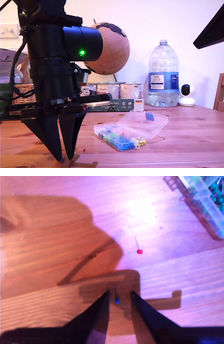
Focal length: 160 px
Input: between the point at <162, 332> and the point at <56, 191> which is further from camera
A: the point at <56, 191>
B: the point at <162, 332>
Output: A
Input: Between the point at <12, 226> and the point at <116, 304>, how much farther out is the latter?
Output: 0.9 inches
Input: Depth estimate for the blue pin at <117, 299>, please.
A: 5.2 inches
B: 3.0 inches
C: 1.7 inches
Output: A
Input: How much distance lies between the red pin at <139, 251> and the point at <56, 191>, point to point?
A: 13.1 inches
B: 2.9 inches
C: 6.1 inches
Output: B
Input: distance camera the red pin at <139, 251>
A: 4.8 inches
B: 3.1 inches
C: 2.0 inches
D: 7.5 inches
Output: A
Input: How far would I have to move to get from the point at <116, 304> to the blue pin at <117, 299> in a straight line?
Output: 0.2 inches
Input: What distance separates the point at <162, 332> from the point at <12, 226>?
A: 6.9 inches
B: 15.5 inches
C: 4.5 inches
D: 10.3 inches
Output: C
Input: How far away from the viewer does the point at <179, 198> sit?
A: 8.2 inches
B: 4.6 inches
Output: B
